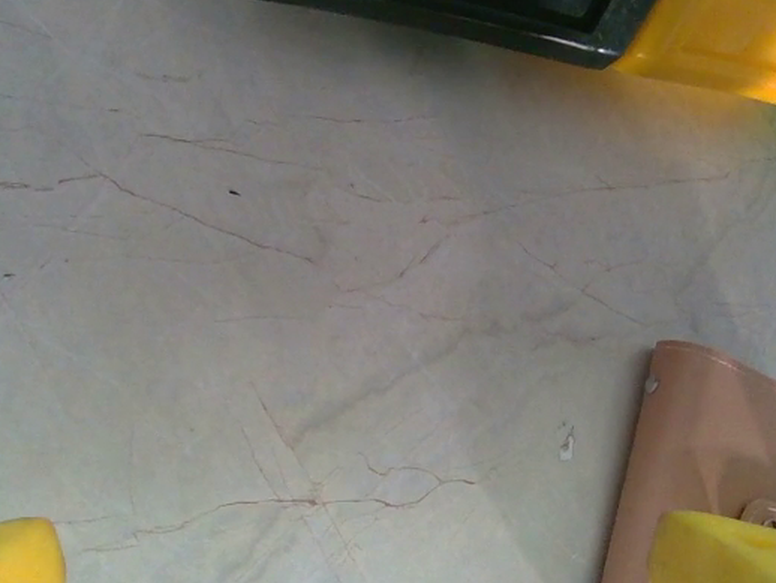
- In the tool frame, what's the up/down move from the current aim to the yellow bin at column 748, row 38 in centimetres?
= up: 7.3
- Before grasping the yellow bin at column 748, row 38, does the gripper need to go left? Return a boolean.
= false
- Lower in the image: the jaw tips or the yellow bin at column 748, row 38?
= the jaw tips
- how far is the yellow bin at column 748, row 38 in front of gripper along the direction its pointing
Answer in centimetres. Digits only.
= 13.0
